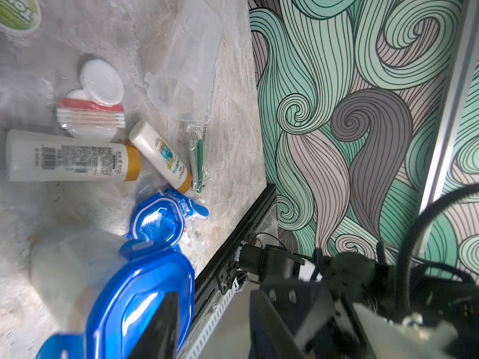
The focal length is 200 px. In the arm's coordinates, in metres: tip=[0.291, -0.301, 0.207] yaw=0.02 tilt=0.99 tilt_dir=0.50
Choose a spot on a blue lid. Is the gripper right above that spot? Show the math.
Blue lid: pixel (141, 304)
Going straight down, the gripper lands at: (144, 265)
Offset right in the image ≈ -0.002 m
Offset up in the image ≈ -0.023 m
Image right, in the arm's axes = (cos(yaw), sin(yaw)) = (cos(0.02), sin(0.02)) = (1.000, 0.020)
Image up, in the arm's axes = (-sin(yaw), cos(yaw)) = (-0.020, 1.000)
Move = offset right * image right + offset up * image up = -0.002 * (1.000, 0.020) + (-0.023) * (-0.020, 1.000) = (-0.002, -0.023) m
New position = tip + move = (0.291, -0.301) + (-0.002, -0.023) = (0.289, -0.324) m
Length of the move = sqrt((-0.002)^2 + (-0.023)^2) = 0.023 m
Lined up (within 0.02 m)? 0.023 >= 0.02, so no
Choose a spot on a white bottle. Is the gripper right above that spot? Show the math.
White bottle: pixel (67, 160)
Going straight down, the gripper lands at: (144, 265)
Offset right in the image ≈ -0.001 m
Offset up in the image ≈ 0.064 m
Image right, in the arm's axes = (cos(yaw), sin(yaw)) = (cos(0.02), sin(0.02)) = (1.000, 0.020)
Image up, in the arm's axes = (-sin(yaw), cos(yaw)) = (-0.020, 1.000)
Move = offset right * image right + offset up * image up = -0.001 * (1.000, 0.020) + 0.064 * (-0.020, 1.000) = (-0.002, 0.064) m
New position = tip + move = (0.291, -0.301) + (-0.002, 0.064) = (0.289, -0.237) m
Length of the move = sqrt((-0.002)^2 + 0.064^2) = 0.064 m
Lined up (within 0.02 m)? 0.064 >= 0.02, so no
